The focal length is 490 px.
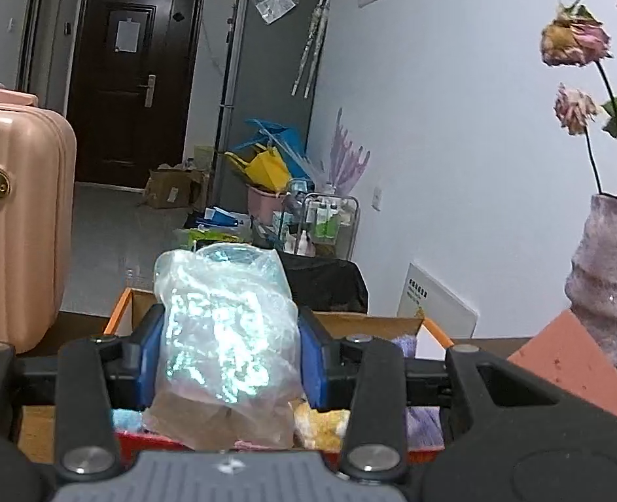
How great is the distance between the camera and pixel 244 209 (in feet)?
9.837

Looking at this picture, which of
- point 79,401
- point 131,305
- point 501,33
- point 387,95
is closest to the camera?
point 79,401

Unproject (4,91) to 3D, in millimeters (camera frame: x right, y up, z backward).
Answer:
(-292, 150, -388)

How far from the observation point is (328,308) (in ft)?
4.151

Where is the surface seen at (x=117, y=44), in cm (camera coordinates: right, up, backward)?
(-177.2, 194.3, -406.7)

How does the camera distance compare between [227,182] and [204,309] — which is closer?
[204,309]

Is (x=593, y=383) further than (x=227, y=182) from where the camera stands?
No

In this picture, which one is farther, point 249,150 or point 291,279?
point 249,150

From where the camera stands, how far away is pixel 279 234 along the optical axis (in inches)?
95.46

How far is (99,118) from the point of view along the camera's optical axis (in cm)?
424.3

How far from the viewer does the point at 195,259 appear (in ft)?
0.458

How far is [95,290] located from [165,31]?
2959mm

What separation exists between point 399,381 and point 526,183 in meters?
1.120

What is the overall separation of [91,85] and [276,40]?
7.614ft

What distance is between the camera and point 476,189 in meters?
1.285

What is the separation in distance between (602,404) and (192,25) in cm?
473.3

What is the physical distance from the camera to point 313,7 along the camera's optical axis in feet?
9.045

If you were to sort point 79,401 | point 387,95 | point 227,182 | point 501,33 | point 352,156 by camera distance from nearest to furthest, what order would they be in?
point 79,401 < point 501,33 < point 387,95 < point 352,156 < point 227,182

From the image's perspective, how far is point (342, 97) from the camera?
2438mm

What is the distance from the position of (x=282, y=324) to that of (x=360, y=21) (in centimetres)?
237.5

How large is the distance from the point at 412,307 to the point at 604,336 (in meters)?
0.971

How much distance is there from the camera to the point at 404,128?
1743mm

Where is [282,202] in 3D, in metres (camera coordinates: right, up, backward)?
(-0.125, 0.237, -2.396)
